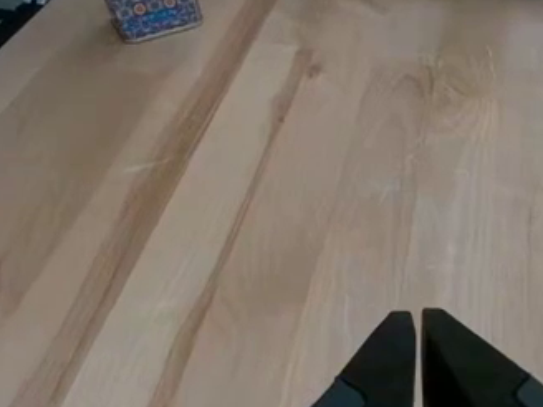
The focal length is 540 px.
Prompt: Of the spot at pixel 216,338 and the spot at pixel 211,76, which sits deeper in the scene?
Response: The spot at pixel 211,76.

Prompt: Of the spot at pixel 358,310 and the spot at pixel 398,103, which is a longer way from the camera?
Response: The spot at pixel 398,103.

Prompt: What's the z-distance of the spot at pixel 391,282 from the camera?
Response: 27 centimetres.

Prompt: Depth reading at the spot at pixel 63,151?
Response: 36 centimetres.

